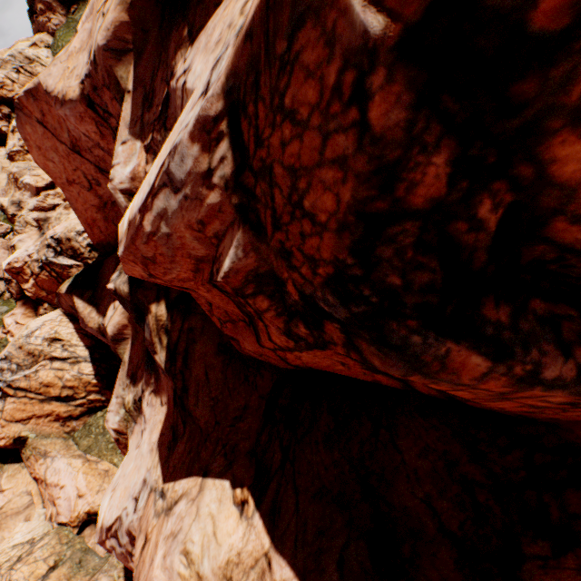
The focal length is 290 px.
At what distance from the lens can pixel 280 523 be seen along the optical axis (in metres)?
7.27

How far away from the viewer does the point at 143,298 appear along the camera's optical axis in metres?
14.7

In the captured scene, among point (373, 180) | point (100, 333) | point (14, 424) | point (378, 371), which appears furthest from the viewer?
point (14, 424)

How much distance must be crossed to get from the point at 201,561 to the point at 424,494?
6.25 metres

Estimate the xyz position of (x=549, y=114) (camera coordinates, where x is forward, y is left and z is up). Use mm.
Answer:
(2504, -2234, 1514)

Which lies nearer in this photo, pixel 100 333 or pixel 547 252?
pixel 547 252

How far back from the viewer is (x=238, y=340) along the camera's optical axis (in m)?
10.5

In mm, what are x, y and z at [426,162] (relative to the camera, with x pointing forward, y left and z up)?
(3082, -1440, 1363)

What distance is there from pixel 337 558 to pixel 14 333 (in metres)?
39.1

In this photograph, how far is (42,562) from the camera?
19.0 m

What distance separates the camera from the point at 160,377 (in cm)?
1504

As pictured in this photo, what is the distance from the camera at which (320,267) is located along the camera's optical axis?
4.46 meters

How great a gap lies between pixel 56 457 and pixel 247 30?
3275 centimetres

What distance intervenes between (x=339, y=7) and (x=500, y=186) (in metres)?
2.45

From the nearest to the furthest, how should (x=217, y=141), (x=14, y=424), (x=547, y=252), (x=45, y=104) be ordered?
1. (x=547, y=252)
2. (x=217, y=141)
3. (x=45, y=104)
4. (x=14, y=424)

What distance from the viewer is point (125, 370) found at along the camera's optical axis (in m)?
19.5

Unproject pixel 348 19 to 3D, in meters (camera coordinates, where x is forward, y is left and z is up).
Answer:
(2.70, -0.54, 2.52)

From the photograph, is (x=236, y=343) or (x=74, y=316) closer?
(x=236, y=343)

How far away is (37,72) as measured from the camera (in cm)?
4303

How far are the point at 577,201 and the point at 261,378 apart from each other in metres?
9.02

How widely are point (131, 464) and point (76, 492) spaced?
11.5 meters

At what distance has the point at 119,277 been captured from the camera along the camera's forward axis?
15906 millimetres

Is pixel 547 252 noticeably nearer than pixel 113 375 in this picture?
Yes
